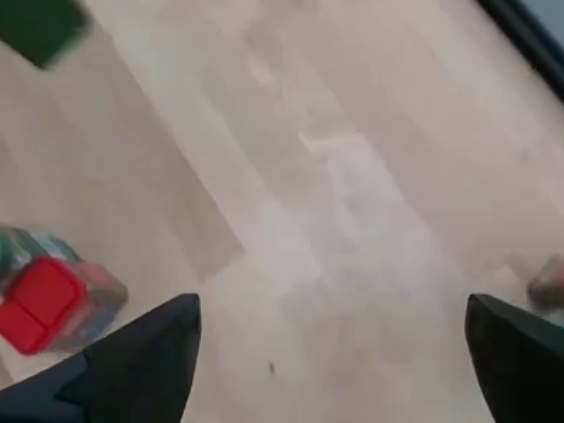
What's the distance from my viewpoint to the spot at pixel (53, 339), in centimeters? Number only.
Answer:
32.8
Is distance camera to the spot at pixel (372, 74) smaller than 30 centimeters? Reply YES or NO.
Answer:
NO
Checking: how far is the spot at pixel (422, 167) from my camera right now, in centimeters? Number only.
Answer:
39.8
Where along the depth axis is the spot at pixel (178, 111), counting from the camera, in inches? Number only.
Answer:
17.1
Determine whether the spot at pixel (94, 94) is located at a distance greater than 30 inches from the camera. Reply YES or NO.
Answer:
NO
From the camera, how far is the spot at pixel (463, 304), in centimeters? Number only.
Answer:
37.1
